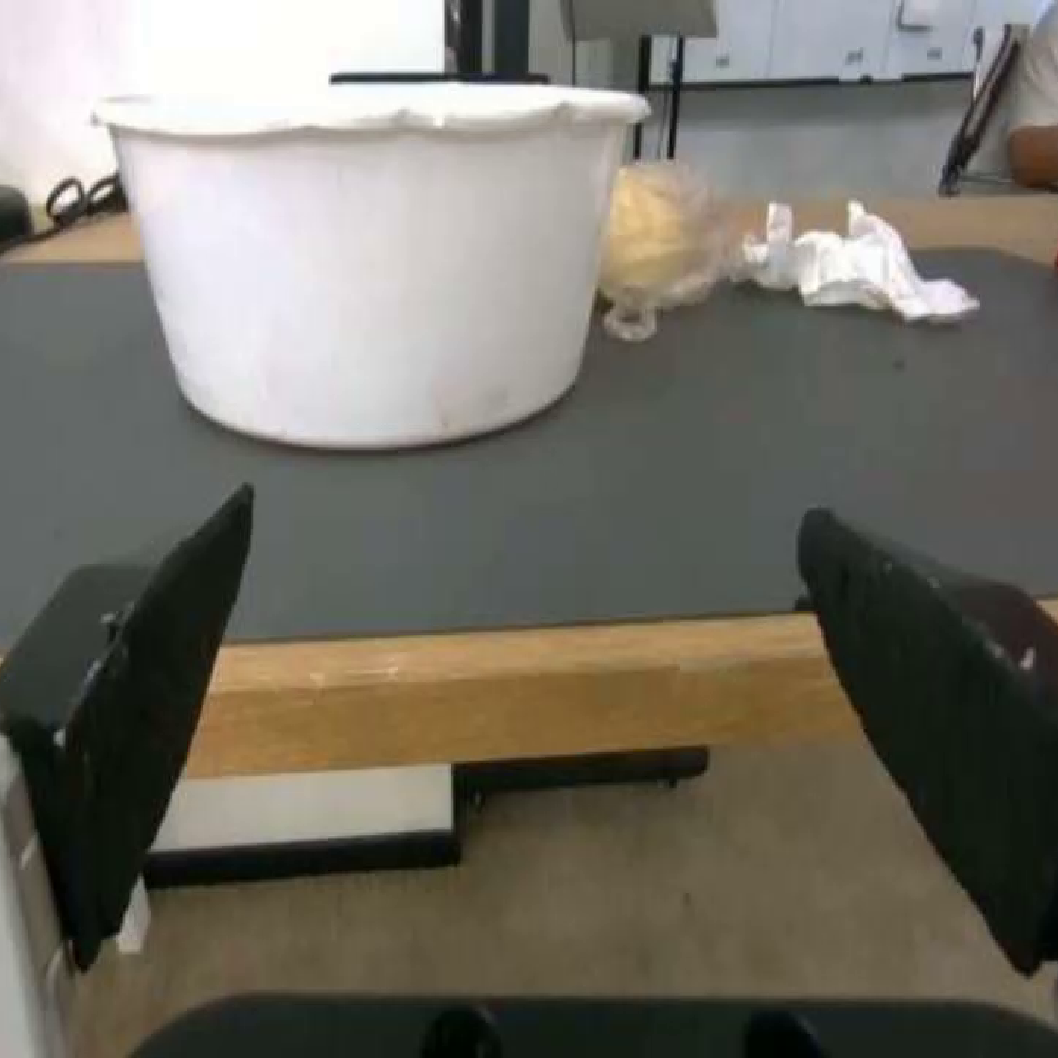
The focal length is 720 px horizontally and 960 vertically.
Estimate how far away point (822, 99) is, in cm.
292.0
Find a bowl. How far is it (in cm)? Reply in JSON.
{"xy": [382, 265], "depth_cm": 23.1}
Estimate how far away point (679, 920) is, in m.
1.083
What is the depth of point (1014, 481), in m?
0.258
